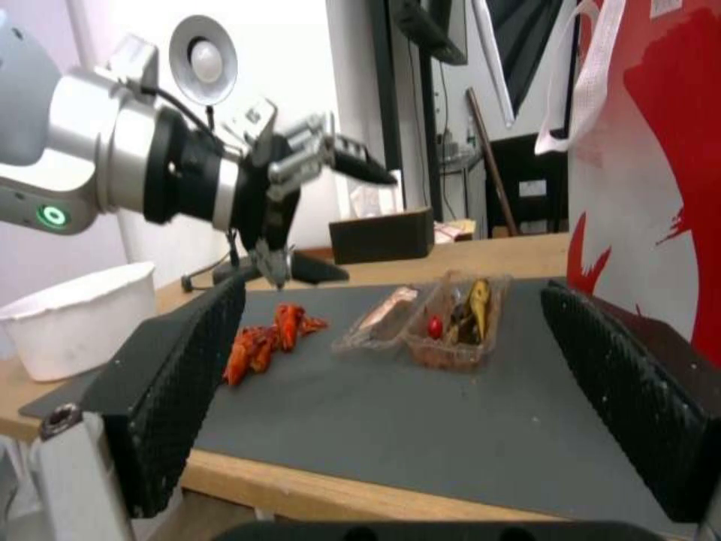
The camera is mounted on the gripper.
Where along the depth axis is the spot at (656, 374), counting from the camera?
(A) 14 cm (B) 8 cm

(B) 8 cm

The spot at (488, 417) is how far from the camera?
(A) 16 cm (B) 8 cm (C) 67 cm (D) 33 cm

(D) 33 cm

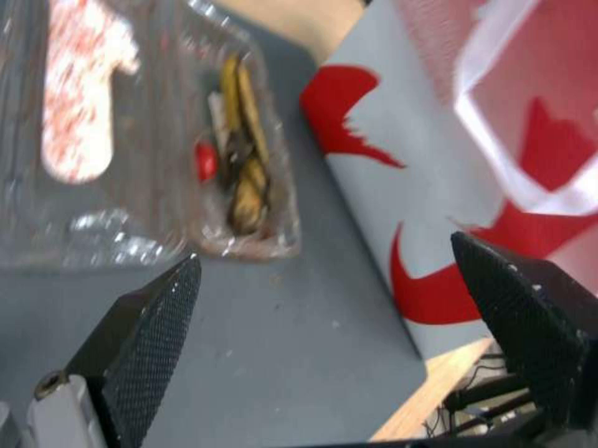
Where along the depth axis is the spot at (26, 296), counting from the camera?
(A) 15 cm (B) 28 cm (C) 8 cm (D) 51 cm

(A) 15 cm

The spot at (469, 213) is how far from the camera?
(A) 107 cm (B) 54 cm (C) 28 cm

(C) 28 cm

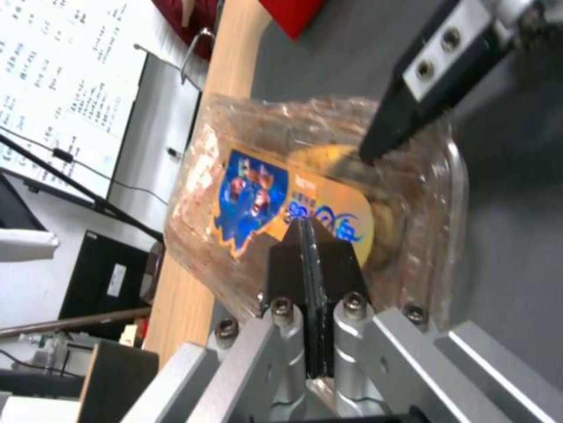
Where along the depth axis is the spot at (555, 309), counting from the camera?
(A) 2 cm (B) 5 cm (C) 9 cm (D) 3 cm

(C) 9 cm

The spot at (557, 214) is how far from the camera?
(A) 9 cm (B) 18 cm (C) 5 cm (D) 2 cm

(A) 9 cm

